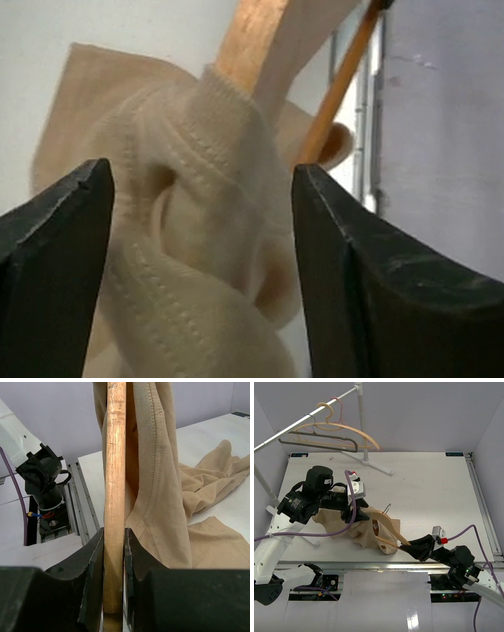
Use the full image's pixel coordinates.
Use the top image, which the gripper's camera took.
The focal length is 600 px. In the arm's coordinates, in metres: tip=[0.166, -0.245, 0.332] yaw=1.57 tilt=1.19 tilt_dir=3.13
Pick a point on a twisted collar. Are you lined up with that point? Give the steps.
Twisted collar: pixel (181, 242)
Going straight down, the gripper lands at: (200, 175)
Offset right in the image ≈ -0.006 m
Offset up in the image ≈ -0.016 m
Image right, in the arm's axes = (cos(yaw), sin(yaw)) = (cos(1.57), sin(1.57)) = (0.001, 1.000)
Image up, in the arm's axes = (-sin(yaw), cos(yaw)) = (-1.000, 0.001)
Move = offset right × image right + offset up × image up = -0.006 × (0.001, 1.000) + (-0.016) × (-1.000, 0.001) = (0.016, -0.006) m
Target = tip + move = (0.166, -0.245) + (0.016, -0.006) = (0.182, -0.251) m
Length of the move = √(0.016² + (-0.006)²) = 0.017 m
Lined up (within 0.02 m)? 0.017 < 0.02, so yes
